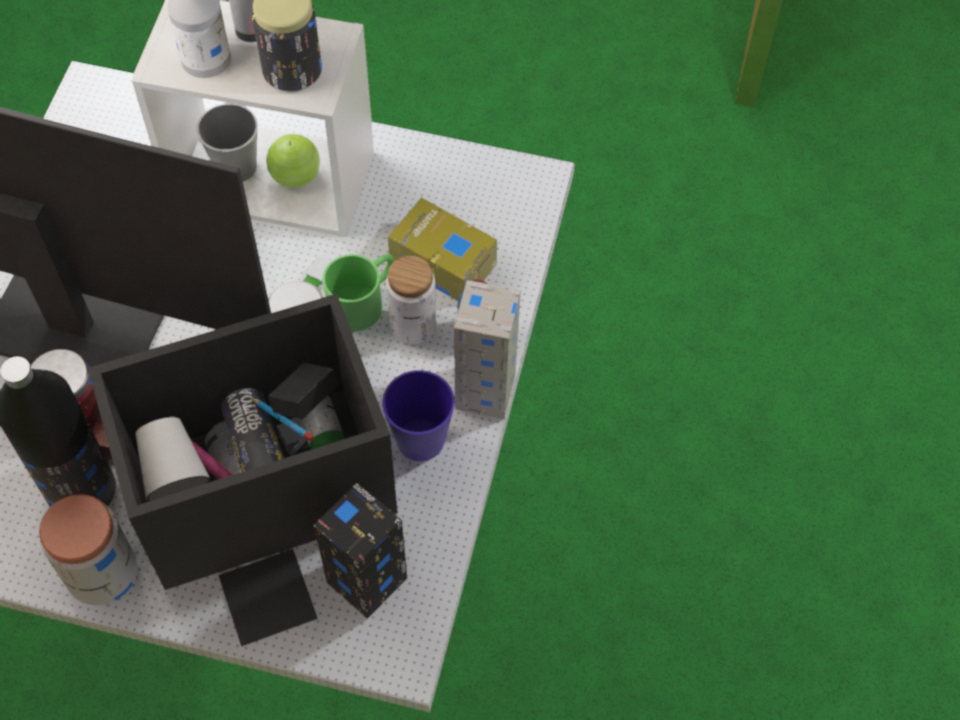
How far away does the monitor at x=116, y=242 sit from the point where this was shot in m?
Approximately 1.75 m
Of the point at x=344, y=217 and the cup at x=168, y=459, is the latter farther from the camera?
Nope
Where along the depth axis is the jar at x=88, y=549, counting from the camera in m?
Approximately 1.65 m
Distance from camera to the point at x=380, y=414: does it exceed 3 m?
Nope
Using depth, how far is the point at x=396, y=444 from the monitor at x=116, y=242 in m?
Approximately 0.43 m
